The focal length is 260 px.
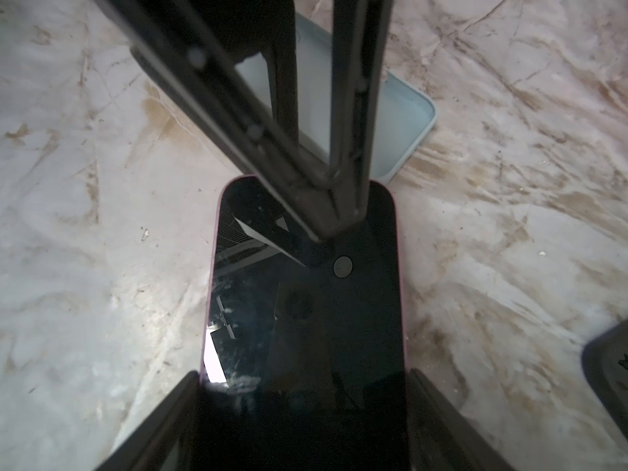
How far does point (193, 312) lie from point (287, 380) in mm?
53

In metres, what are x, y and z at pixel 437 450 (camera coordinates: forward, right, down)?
(0.077, 0.035, 0.058)

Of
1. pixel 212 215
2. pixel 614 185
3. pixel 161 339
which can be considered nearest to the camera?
pixel 161 339

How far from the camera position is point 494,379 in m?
0.117

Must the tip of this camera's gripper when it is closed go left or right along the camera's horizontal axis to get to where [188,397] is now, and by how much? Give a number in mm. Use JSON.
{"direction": "left", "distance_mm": 35}

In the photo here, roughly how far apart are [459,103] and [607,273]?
0.394 feet

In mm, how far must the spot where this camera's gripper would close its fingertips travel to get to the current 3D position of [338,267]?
41

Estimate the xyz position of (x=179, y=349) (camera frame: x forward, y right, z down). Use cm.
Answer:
(11.0, -5.7, 4.5)

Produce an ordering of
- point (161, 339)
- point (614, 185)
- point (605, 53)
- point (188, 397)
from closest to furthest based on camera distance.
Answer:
point (188, 397), point (161, 339), point (614, 185), point (605, 53)

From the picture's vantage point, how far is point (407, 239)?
0.452ft

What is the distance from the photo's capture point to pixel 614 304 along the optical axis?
13.5cm

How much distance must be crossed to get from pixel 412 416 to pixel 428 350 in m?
0.035

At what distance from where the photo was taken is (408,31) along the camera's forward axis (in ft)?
0.661

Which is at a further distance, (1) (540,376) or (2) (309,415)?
(1) (540,376)

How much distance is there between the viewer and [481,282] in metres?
0.132

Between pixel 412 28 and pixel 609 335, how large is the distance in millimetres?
215

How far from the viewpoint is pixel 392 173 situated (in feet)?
0.496

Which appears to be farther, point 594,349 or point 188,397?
point 594,349

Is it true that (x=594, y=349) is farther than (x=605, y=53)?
No

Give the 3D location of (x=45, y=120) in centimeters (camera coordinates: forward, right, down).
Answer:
(14.6, -15.5, -6.2)

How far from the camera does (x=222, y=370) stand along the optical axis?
3.51 inches

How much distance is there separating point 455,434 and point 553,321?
10.0cm

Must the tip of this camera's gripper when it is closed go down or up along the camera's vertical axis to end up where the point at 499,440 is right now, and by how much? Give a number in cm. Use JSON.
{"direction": "down", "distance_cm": 2.7}

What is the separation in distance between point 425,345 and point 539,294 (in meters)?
0.065

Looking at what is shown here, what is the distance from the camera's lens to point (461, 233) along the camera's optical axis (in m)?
0.142

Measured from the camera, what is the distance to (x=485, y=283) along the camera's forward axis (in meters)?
0.133

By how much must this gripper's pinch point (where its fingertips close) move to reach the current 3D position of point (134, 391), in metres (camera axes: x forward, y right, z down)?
(0.008, -0.067, 0.008)
